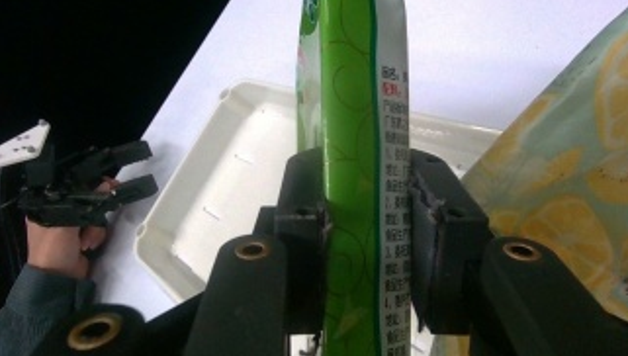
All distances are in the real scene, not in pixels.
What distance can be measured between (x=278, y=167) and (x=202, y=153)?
9.4 centimetres

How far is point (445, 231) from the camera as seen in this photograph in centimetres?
7.7

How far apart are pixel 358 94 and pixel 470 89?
0.882ft

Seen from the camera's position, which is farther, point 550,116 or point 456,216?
point 550,116

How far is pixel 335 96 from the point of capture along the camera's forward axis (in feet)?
0.28

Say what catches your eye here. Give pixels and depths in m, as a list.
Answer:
- cream tray (202, 216): 0.440 m
- green snack packet (351, 108): 0.085 m

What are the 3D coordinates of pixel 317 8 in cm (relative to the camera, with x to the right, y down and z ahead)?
(0.1, -3.5, 8.6)

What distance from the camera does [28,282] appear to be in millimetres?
436

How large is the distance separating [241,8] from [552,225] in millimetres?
526

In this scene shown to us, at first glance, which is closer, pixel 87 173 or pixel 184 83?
pixel 87 173

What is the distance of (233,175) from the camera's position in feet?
1.44

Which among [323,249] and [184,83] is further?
[184,83]

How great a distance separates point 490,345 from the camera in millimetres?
71

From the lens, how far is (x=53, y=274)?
446mm

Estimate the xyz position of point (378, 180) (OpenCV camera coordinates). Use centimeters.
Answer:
(1.3, 0.1, 8.6)

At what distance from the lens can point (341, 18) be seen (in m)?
0.08

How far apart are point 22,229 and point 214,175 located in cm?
23.6

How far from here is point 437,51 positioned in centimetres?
36.0
